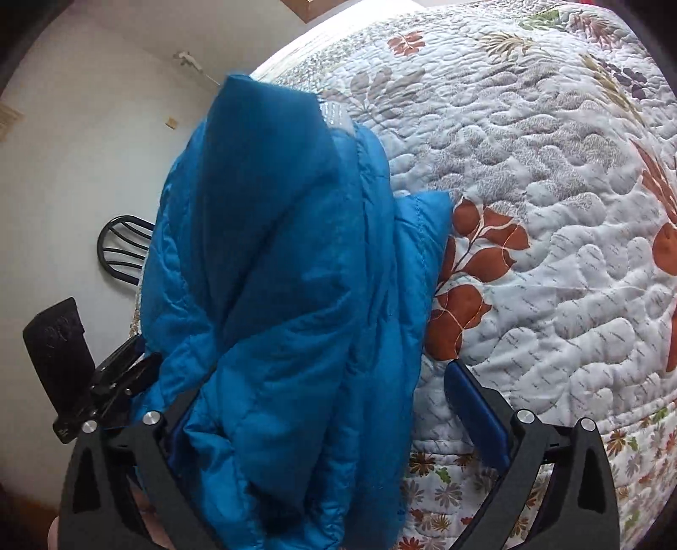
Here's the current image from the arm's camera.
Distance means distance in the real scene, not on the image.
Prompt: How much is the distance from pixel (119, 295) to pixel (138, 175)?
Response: 718 millimeters

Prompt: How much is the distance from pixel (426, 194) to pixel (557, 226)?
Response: 71 millimeters

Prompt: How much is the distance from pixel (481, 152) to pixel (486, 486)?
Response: 177 millimeters

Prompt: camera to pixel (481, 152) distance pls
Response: 123 millimeters

